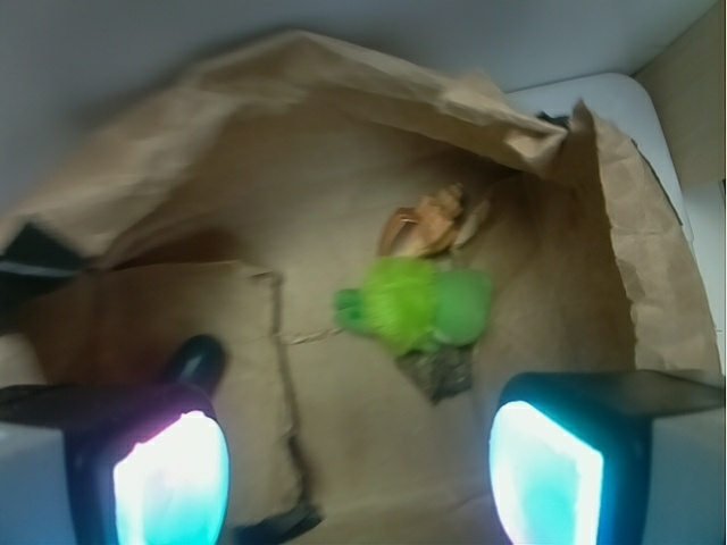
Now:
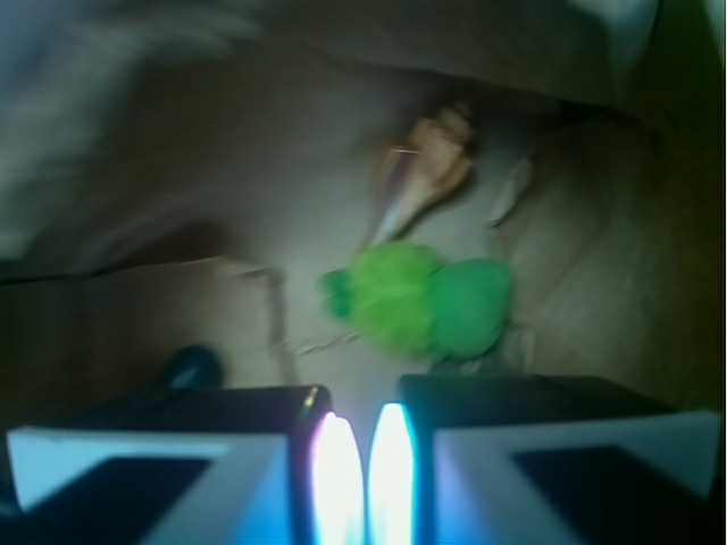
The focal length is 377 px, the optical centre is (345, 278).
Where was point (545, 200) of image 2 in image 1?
[494, 229]
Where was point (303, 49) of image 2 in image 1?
[329, 105]
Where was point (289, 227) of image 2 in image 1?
[292, 238]
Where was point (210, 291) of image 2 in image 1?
[220, 288]
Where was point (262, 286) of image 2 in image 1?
[267, 286]
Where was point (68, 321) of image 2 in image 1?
[87, 310]
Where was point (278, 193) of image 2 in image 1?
[285, 209]
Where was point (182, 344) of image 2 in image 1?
[191, 333]
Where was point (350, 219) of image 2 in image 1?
[344, 234]
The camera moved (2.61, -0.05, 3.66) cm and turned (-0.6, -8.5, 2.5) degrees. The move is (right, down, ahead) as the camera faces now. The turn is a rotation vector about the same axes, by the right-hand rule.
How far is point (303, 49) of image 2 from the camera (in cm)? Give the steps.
Same point in image 1: (329, 105)
Lens distortion: small
Corrected for the turn = (329, 105) rotated by (0.6, 8.5, -2.5) degrees = (377, 99)
Parallax in x = 377 - 303 = 74 px
Pixels from centre = 377 - 345 = 32 px
Depth = (focal length · move right - pixels from centre · move ahead) / parallax = (377 · 2.61 - 32 · 3.66) / 74 = (983.97 - 117.12) / 74 = 866.85 / 74 = 11.7 cm
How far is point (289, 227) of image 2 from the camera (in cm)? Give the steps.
Same point in image 1: (292, 238)
Lens distortion: small
Corrected for the turn = (292, 238) rotated by (0.6, 8.5, -2.5) degrees = (346, 236)
Parallax in x = 346 - 289 = 57 px
Pixels from centre = 346 - 345 = 1 px
Depth = (focal length · move right - pixels from centre · move ahead) / parallax = (377 · 2.61 - 1 · 3.66) / 57 = (983.97 - 3.66) / 57 = 980.31 / 57 = 17.2 cm
